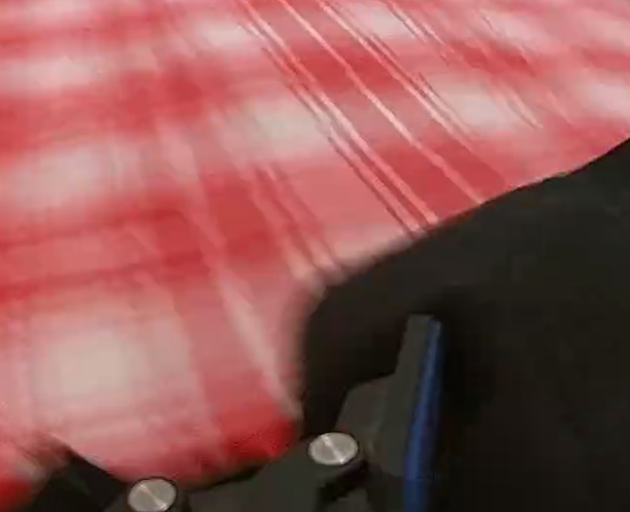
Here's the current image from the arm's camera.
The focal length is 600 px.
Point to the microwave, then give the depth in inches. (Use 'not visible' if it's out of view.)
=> not visible
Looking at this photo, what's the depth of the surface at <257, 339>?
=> Approximately 11.0 in.
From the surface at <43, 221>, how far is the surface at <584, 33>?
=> My estimate is 23.1 in.
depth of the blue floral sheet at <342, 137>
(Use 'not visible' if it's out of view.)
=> not visible
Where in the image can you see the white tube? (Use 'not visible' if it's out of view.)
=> not visible
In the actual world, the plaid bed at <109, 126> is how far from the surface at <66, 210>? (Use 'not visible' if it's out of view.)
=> The distance is about 3.6 in.
